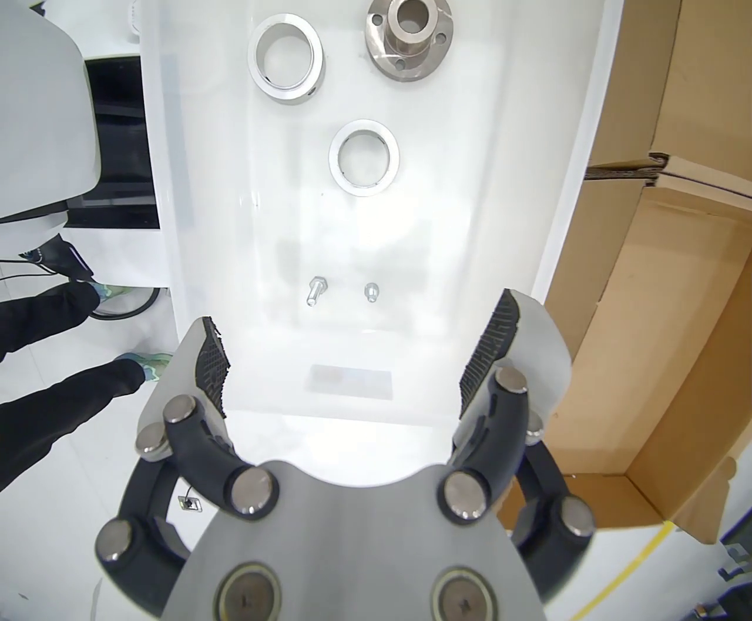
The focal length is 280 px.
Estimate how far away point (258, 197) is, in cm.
22.0
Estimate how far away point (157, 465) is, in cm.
7.4
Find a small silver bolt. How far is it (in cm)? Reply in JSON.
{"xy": [317, 285], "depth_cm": 23.6}
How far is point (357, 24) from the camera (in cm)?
17.8
